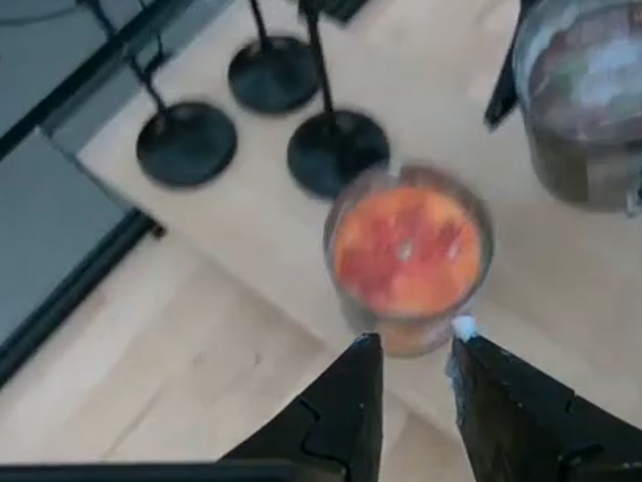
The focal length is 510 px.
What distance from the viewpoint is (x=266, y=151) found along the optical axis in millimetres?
350

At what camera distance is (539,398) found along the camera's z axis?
0.070 meters

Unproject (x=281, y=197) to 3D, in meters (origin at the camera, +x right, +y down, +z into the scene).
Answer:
(-0.025, -0.028, 0.336)

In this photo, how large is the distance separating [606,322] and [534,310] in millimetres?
41

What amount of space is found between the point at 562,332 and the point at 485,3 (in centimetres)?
43.2

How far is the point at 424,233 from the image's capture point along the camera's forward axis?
241mm

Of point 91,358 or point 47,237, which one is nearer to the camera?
point 91,358

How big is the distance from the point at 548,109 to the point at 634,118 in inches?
1.28

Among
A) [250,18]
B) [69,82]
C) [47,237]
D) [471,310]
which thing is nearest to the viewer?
[471,310]

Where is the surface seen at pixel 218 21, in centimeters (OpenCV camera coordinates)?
(-7.6, -16.7, 40.0)

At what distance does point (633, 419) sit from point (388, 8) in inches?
19.33

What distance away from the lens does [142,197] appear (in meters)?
0.348

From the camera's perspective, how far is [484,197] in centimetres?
31.7

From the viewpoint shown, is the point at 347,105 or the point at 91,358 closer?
the point at 347,105

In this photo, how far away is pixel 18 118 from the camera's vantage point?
1.699 metres

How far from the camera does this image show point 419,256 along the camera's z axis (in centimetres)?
23.7

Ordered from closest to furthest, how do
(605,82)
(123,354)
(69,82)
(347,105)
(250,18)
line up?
(605,82) < (347,105) < (250,18) < (123,354) < (69,82)

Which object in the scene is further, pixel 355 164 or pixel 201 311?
pixel 201 311

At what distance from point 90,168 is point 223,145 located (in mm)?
96

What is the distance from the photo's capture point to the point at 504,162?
0.325m

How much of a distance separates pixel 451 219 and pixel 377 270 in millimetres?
43

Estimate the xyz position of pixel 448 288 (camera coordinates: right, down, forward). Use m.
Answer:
(0.059, 0.022, 0.229)

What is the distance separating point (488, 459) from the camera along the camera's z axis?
0.080 meters
